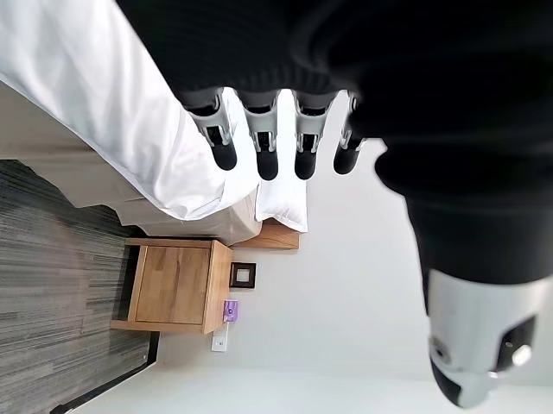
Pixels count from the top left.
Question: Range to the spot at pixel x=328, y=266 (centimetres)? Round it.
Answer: 134

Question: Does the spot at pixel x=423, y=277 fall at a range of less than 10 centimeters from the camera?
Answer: Yes.

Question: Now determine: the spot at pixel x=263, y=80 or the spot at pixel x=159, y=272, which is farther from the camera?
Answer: spot at pixel x=159, y=272

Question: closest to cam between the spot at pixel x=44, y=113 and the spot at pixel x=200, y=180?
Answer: spot at pixel x=44, y=113

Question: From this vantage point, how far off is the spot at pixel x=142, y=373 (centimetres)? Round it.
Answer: 118

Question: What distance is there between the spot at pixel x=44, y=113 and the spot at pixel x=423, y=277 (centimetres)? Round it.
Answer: 45

